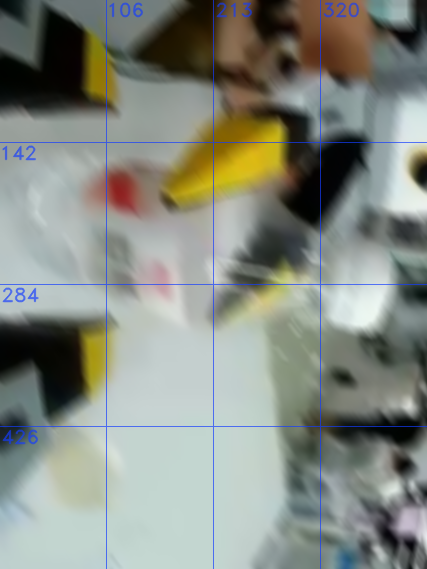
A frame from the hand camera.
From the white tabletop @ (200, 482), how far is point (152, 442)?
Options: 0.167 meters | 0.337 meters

0.167 meters

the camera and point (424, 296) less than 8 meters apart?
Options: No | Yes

Yes

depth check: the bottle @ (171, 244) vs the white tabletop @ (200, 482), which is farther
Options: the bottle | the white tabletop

the white tabletop

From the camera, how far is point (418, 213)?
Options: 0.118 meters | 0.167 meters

0.167 meters

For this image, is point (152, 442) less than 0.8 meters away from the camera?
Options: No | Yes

Yes

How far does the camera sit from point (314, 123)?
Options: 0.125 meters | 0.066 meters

0.125 meters

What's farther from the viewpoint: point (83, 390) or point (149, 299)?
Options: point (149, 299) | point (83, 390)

point (149, 299)

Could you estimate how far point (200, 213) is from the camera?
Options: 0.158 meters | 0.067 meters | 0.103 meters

0.103 meters

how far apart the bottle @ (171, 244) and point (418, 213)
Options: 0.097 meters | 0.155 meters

0.155 meters

